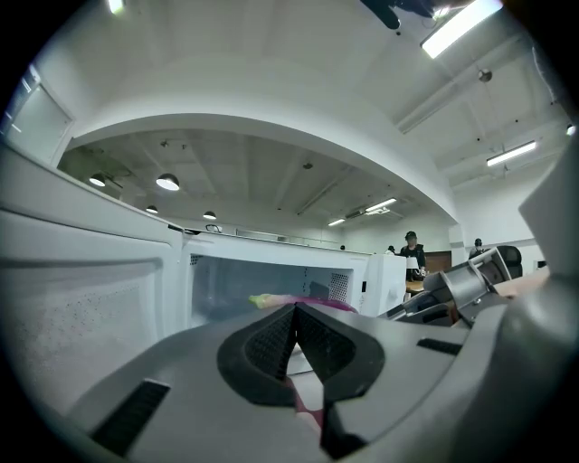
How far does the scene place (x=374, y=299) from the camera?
22.7 centimetres

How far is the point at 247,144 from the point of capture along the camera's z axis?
2374 millimetres

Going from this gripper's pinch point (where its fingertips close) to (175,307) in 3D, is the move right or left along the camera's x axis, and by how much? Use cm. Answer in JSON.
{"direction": "left", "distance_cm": 15.4}

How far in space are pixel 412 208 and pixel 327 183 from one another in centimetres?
310.5

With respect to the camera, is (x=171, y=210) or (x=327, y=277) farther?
(x=171, y=210)

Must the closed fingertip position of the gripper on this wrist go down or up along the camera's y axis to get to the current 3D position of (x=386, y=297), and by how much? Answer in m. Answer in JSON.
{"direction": "down", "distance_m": 0.072}

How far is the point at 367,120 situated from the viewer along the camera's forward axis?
1.547 meters

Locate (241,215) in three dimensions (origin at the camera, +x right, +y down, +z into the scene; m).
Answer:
(-1.826, -0.640, 4.779)

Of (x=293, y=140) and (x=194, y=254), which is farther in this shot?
(x=293, y=140)

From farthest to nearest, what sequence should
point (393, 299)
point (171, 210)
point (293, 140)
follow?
point (171, 210), point (293, 140), point (393, 299)

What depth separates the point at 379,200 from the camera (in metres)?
3.678

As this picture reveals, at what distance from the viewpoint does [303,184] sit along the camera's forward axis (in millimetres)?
3490

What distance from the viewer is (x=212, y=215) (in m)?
4.535

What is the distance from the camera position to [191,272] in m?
0.168

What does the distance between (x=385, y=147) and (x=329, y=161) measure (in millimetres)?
1216

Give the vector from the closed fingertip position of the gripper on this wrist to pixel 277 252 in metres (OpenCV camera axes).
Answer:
(-0.029, -0.024, 0.090)

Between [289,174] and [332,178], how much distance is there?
1056 millimetres

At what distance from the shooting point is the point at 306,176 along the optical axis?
10.373 ft

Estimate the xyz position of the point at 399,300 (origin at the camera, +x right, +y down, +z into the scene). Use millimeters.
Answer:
(233, 146, 231)

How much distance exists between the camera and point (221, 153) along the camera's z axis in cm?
260.2

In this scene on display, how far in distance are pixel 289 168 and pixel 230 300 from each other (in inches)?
121.12

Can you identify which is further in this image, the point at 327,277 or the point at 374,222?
the point at 374,222

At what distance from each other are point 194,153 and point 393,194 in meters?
5.229

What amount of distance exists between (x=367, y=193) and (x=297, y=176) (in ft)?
6.600

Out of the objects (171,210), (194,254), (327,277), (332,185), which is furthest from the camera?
(171,210)

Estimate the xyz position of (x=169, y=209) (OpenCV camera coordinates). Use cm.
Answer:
(-442.5, -87.2, 397.0)

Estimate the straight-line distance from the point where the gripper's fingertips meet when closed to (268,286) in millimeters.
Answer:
358
